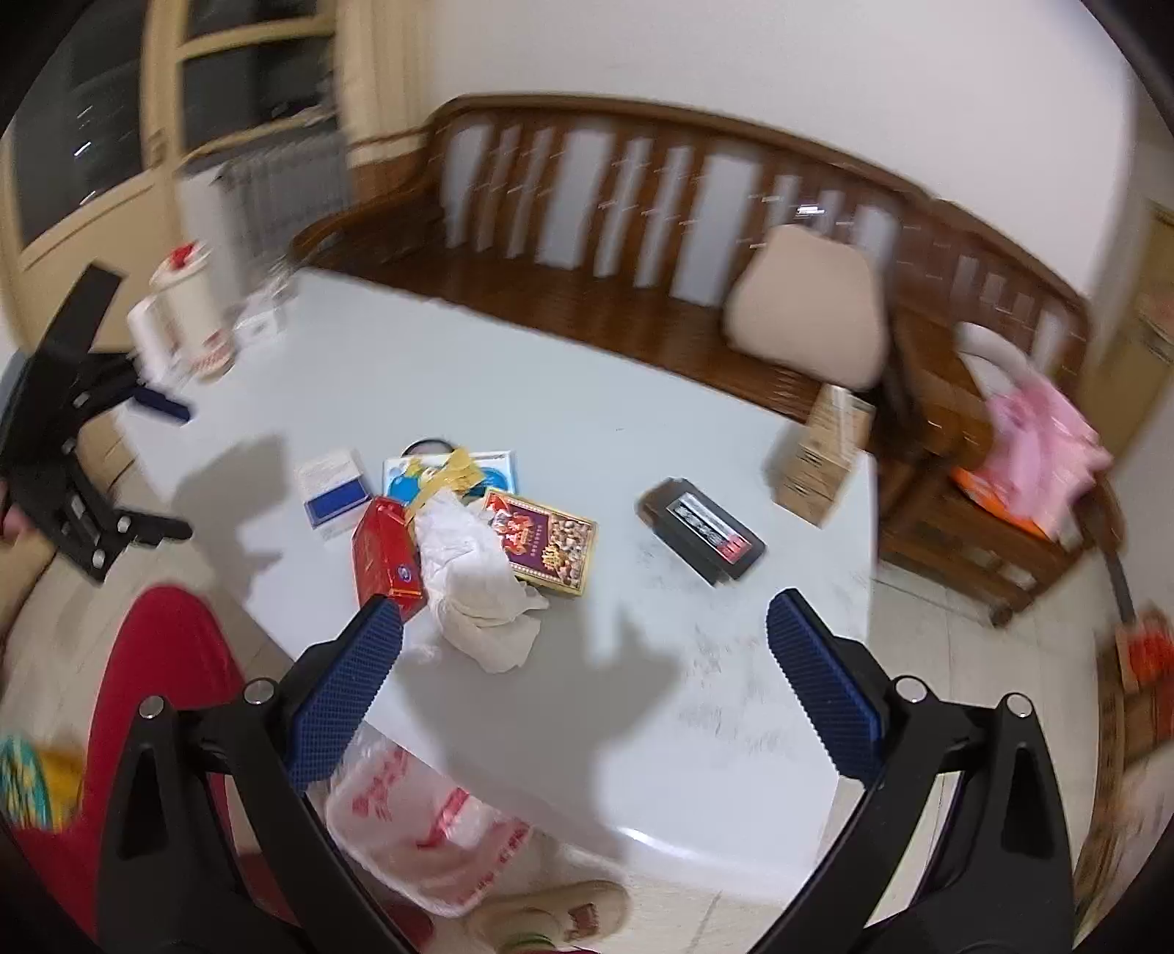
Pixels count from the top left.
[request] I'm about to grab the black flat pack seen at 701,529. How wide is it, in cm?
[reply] Something like 5.6 centimeters.
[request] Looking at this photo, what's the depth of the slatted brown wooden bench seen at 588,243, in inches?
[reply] That's 51.6 inches.
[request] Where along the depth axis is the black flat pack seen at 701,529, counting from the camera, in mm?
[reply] About 358 millimeters from the camera.
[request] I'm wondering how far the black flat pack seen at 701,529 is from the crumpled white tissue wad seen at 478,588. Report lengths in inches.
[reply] Roughly 7.2 inches.
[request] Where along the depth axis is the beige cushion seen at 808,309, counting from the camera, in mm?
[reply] Its depth is about 966 millimeters.
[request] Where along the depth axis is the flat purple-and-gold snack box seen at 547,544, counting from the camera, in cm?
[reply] The camera is 32.7 centimeters from the flat purple-and-gold snack box seen at 547,544.
